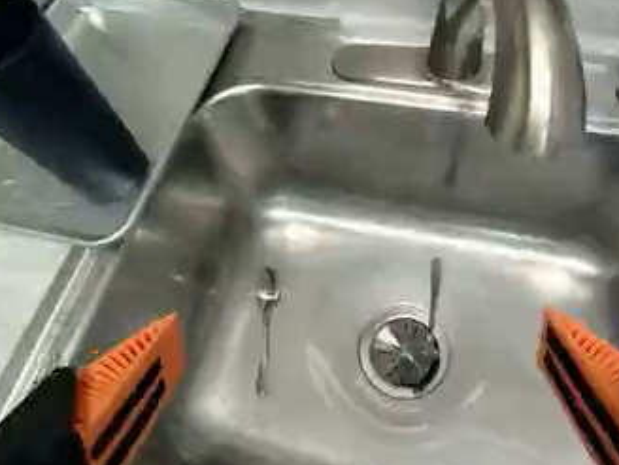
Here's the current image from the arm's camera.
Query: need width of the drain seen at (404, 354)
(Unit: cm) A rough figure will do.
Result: Around 10 centimetres, I'd say.
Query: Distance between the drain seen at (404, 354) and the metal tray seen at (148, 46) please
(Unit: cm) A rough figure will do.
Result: The distance is about 48 centimetres.
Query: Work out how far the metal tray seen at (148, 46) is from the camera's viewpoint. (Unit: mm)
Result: Its depth is about 529 millimetres.
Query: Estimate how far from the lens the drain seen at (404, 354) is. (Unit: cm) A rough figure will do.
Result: It's 57 centimetres away.
